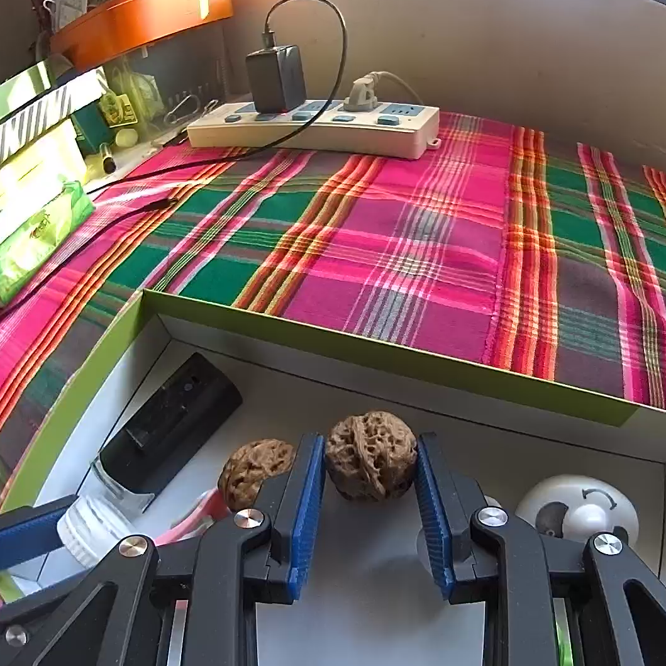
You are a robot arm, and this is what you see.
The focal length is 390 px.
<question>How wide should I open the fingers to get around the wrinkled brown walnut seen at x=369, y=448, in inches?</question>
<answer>1.0</answer>
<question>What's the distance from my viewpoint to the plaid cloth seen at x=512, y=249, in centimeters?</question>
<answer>20.6</answer>
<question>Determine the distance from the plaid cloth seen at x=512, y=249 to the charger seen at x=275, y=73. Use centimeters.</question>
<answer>26.3</answer>
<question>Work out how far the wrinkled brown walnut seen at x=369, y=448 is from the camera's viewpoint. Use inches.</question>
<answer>4.3</answer>
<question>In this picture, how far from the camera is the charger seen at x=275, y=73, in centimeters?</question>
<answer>27.9</answer>
